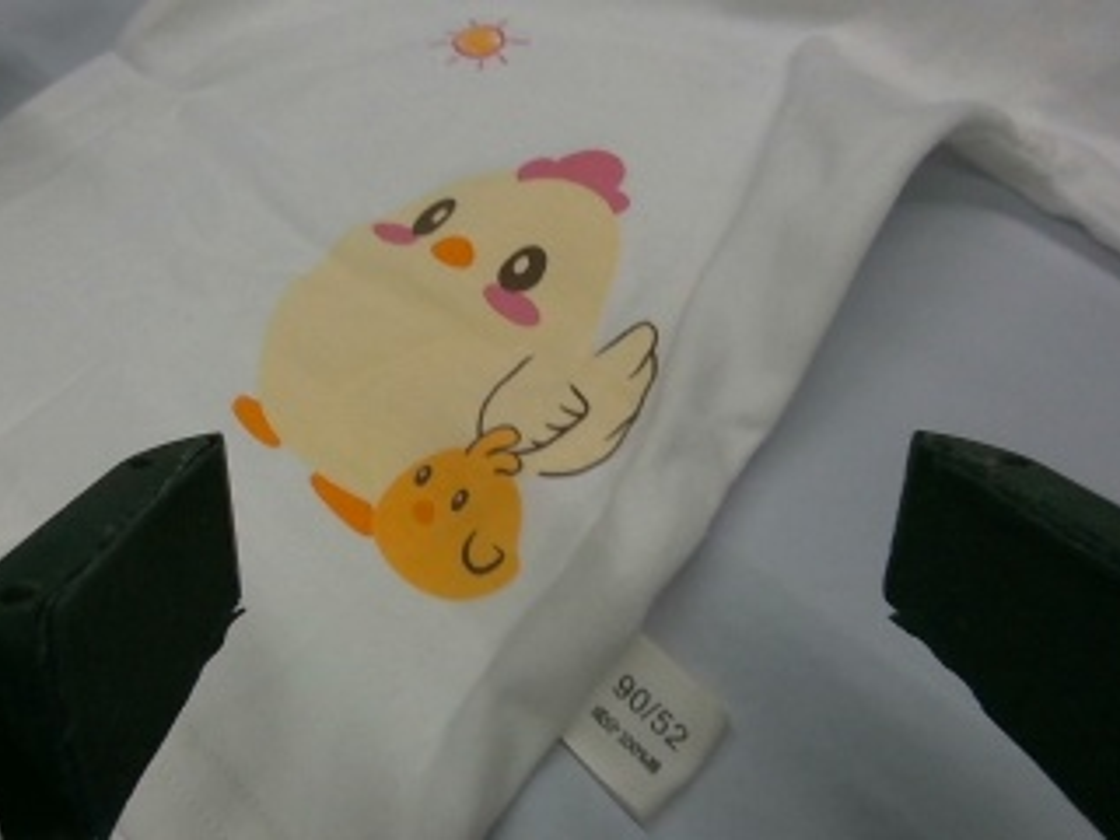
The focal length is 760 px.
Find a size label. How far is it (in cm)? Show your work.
Pixel: (645, 719)
Opposite edges: (603, 783), (689, 676)
Size in the image = sqrt((689 - 603)^2 + (783 - 676)^2) = 137 px
Physical size ≈ 2.1 cm
Distance from the camera = focal length * physical size / size in the image = 760 * 2.1 / 137 = 11.6 cm
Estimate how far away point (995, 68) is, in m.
0.17
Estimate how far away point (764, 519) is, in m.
0.13
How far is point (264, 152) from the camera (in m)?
0.22
